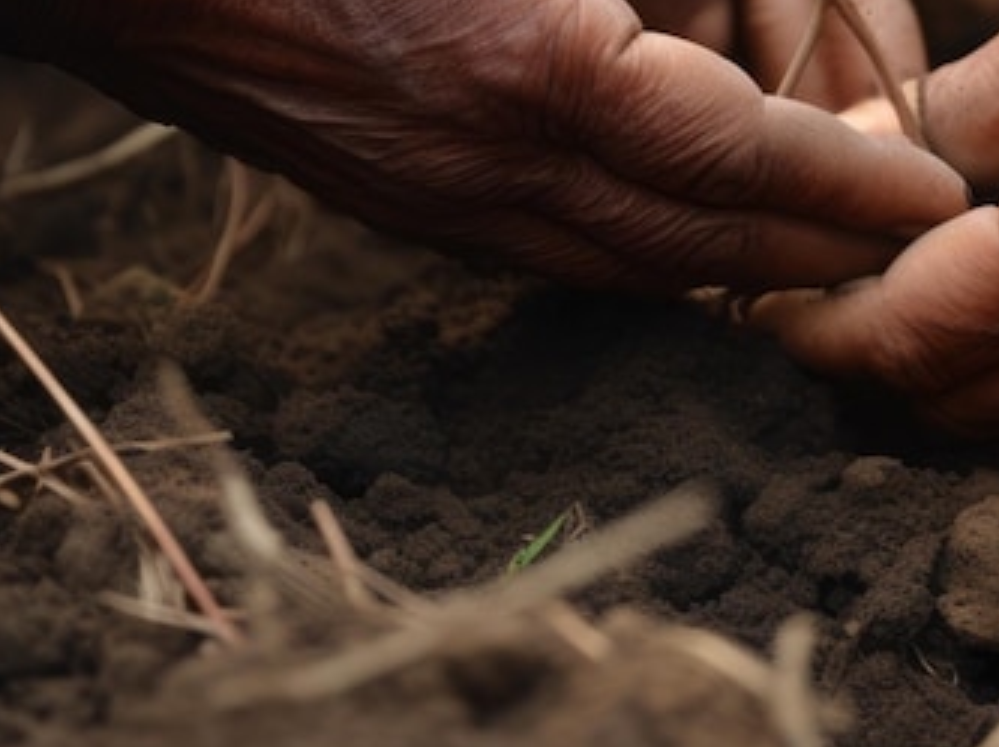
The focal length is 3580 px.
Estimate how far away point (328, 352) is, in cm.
72.3
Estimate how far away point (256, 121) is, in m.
0.68
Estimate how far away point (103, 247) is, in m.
0.80
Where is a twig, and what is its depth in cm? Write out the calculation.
Pixel: (484, 604)
Opposite edges: (226, 700), (706, 508)
Apparent size = √((706 - 226)² + (700 - 508)²) = 517 px
True size ≈ 7.8 cm
Depth = focal length · true size / apparent size = 3580 · 7.8 / 517 = 54.0 cm
